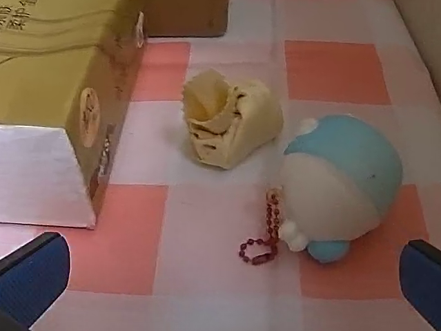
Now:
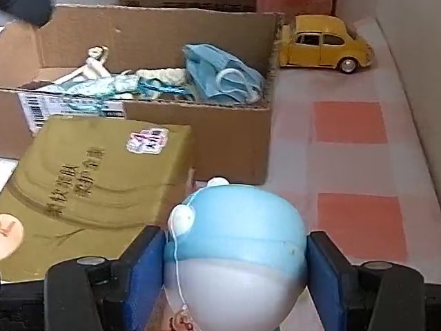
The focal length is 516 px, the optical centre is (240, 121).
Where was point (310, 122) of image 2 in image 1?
out of view
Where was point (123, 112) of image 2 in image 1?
out of view
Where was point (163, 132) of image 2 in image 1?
out of view
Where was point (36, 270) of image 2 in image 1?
out of view
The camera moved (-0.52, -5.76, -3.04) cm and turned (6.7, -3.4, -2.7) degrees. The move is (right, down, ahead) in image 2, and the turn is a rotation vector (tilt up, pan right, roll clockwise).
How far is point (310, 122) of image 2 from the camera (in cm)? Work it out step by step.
In image 1: out of view, so can't triangulate
Depth ≈ 40.5 cm
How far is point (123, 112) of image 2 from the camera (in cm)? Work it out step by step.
In image 1: out of view, so can't triangulate
Depth ≈ 31.7 cm
